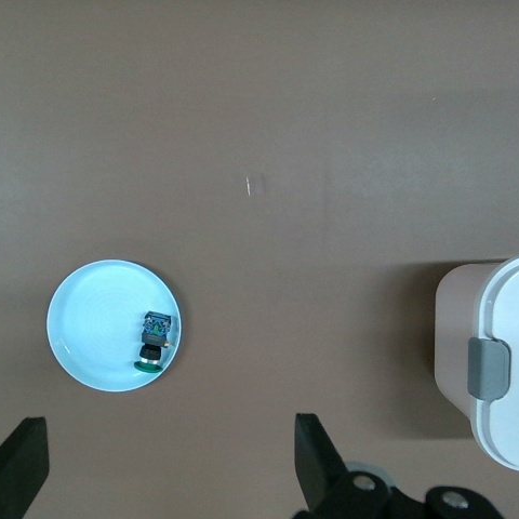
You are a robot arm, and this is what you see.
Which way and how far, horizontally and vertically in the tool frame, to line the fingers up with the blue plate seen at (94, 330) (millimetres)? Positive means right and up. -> [-139, -68]
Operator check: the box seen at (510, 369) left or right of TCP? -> right
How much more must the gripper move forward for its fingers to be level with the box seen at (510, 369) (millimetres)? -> 265
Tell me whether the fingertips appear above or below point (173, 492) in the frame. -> above
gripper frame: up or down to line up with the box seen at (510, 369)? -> down
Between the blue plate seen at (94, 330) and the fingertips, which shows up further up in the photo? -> the blue plate seen at (94, 330)
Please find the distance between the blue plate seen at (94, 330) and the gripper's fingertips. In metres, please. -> 0.448
